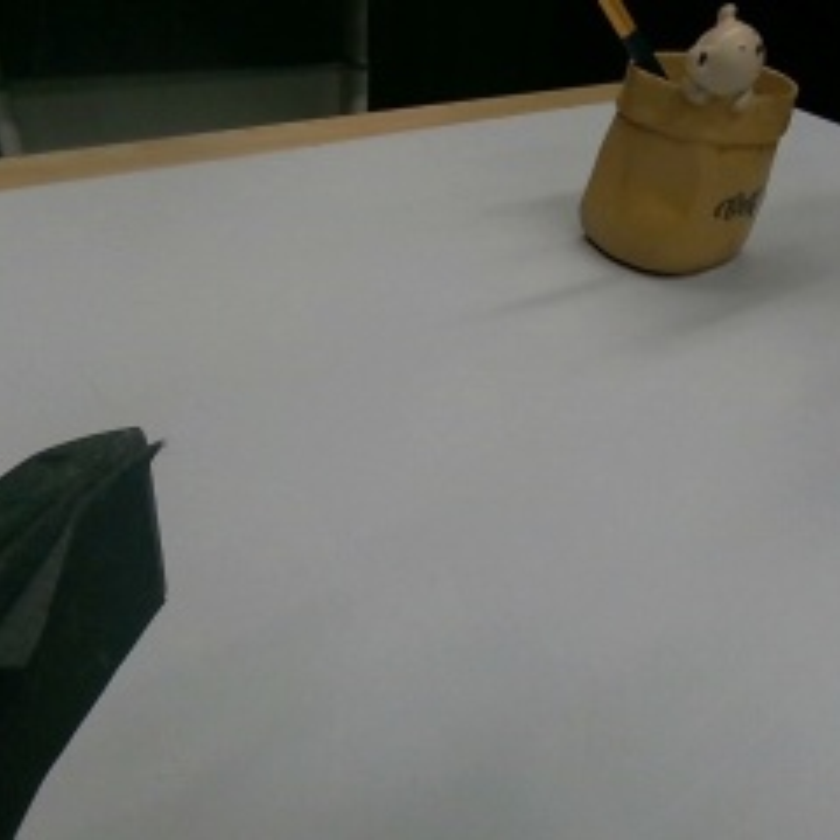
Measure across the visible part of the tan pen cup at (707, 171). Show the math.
Actual span ~ 7.1 cm
Opposite edges: (608, 138), (764, 190)
Span in pixels = sqrt((764 - 608)**2 + (190 - 138)**2) = 164 px
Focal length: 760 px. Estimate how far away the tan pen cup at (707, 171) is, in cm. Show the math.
Depth = focal length * actual span / span in pixels = 760 * 7.1 / 164 = 32.9 cm
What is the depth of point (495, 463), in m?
0.233
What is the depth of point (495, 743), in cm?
16.1
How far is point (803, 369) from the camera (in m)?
0.292
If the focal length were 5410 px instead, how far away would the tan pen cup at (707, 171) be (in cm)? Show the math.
Depth = focal length * actual span / span in pixels = 5410 * 7.1 / 164 = 234.2 cm
